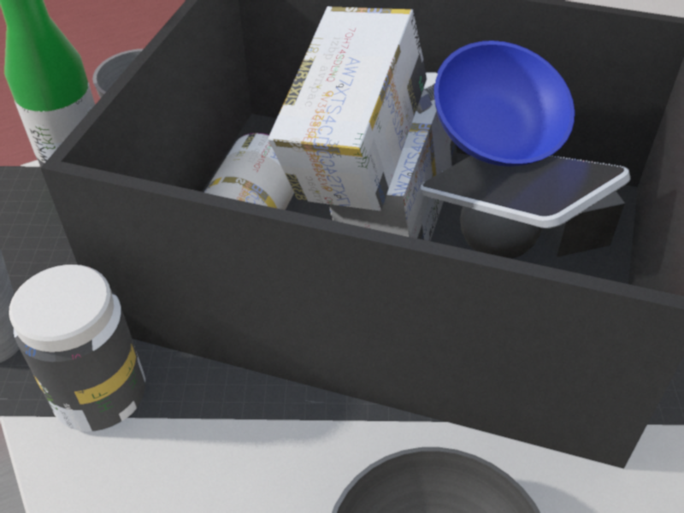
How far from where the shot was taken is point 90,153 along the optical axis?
0.534 m

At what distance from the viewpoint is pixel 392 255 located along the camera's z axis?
0.456 metres

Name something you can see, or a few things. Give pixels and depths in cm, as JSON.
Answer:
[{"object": "box", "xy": [351, 107], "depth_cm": 53.1}, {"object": "jar", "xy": [78, 347], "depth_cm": 49.6}]

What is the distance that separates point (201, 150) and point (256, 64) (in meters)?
0.113

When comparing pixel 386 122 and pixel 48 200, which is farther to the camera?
pixel 48 200

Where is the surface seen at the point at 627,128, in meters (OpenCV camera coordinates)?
(0.247, -0.111, 0.685)

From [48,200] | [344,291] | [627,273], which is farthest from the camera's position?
[48,200]

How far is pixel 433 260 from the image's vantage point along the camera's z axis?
0.449 meters

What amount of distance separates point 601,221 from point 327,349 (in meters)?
0.262

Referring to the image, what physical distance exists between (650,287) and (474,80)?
20.3 cm

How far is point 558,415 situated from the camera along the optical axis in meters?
0.518

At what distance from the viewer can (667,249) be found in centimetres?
51.1

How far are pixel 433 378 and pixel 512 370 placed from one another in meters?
0.058

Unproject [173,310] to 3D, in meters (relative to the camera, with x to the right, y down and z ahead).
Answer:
(-0.121, 0.039, 0.571)

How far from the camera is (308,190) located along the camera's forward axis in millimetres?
576

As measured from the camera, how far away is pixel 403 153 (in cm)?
60.8

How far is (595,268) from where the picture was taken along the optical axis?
659 mm

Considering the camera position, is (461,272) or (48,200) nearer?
(461,272)
